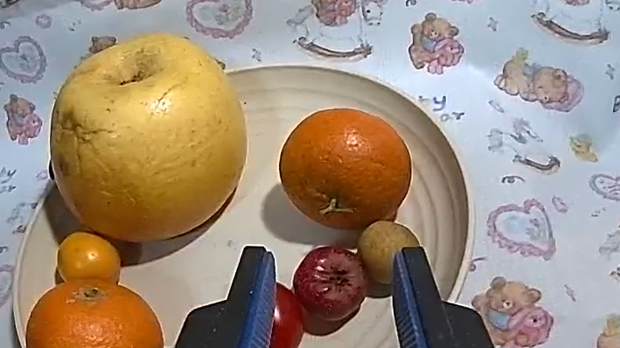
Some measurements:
Determine which object is narrower in real life: the small dark red fruit at pixel <331, 285> or the big yellow fruit at pixel <147, 115>.
The small dark red fruit
With the big yellow fruit at pixel <147, 115> as reference, answer right or left: where is the small dark red fruit at pixel <331, 285> in the image?
Right
To get the small dark red fruit at pixel <331, 285> onto the big yellow fruit at pixel <147, 115>, is the required image direction down or up?
Up
